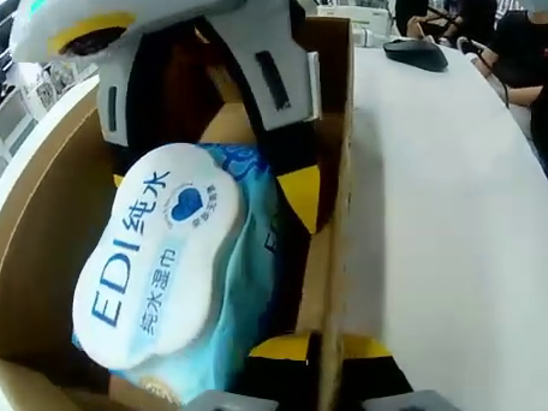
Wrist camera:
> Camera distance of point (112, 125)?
The camera is 11.8 cm from point (112, 125).
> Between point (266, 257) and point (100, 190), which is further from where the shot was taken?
Point (100, 190).
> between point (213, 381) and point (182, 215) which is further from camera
Point (182, 215), by depth.
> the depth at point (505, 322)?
Around 9.2 cm.
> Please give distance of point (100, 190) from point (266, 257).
It's about 12.3 cm.
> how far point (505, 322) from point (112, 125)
Just about 26.0 cm.
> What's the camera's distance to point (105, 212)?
The depth is 14.4 cm.
